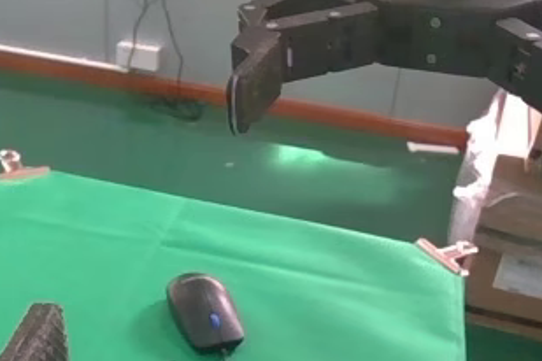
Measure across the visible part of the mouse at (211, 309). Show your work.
Physical size ≈ 5.7 cm
Edge pixels: (177, 327), (232, 299)
Size in the image = sqrt((232 - 177)^2 + (327 - 299)^2) = 62 px
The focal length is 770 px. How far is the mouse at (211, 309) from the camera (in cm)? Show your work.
Depth = focal length * physical size / size in the image = 770 * 5.7 / 62 = 70.8 cm
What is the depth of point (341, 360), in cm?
69.2
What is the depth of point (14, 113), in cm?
280.9
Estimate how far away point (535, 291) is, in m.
1.83
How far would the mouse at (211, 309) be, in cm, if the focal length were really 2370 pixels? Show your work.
Depth = focal length * physical size / size in the image = 2370 * 5.7 / 62 = 217.9 cm
